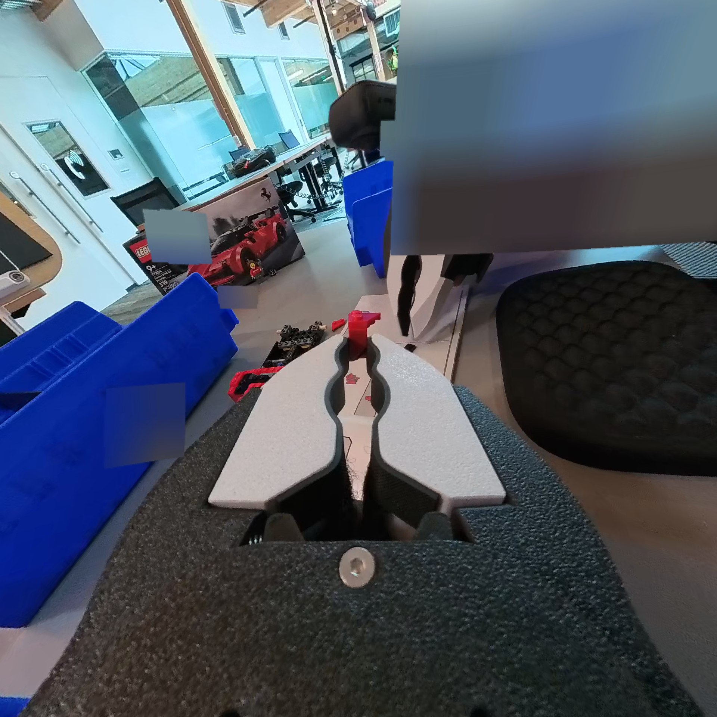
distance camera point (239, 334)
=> 42.0 cm
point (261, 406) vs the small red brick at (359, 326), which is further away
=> The small red brick at (359, 326)
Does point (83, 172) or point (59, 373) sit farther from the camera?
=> Point (83, 172)
